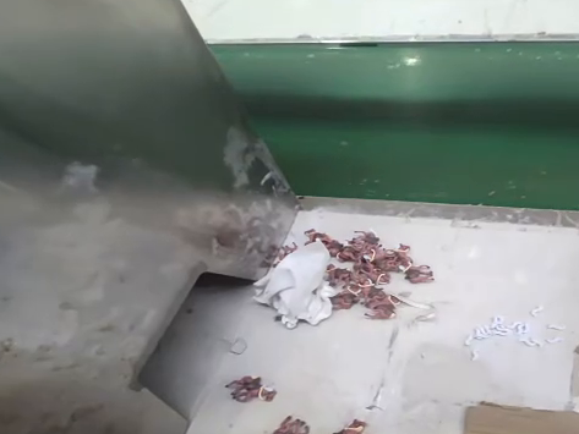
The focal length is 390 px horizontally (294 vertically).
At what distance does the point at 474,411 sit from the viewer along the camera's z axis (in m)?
0.22

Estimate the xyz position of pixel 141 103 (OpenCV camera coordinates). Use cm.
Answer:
(-7.0, -7.2, 25.3)

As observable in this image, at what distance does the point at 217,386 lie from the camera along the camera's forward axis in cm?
30.1

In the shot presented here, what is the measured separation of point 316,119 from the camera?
1.842ft

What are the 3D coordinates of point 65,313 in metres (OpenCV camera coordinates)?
(-0.103, 0.062, 0.205)

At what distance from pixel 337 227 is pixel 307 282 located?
0.10m

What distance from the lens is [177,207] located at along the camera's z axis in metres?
0.27

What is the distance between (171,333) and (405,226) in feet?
0.82

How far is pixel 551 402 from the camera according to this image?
204 millimetres

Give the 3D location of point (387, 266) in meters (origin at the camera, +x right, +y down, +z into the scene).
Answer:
(0.082, 0.053, 0.329)

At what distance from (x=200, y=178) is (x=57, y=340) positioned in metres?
0.15

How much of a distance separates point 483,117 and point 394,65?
0.639 feet

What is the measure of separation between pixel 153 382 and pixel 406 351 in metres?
0.21

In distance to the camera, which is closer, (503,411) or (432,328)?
(503,411)

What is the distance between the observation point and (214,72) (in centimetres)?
30.4

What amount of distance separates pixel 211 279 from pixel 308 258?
0.408ft

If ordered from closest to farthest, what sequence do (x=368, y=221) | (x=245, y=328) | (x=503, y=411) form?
(x=503, y=411) → (x=245, y=328) → (x=368, y=221)

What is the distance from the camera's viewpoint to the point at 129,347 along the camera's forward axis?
0.24 m

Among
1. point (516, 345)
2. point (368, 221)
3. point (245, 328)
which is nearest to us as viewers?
point (516, 345)

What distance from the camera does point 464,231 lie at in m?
0.34

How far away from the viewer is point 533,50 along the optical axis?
56.2 centimetres

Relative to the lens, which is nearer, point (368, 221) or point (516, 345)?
point (516, 345)

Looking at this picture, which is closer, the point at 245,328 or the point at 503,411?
the point at 503,411
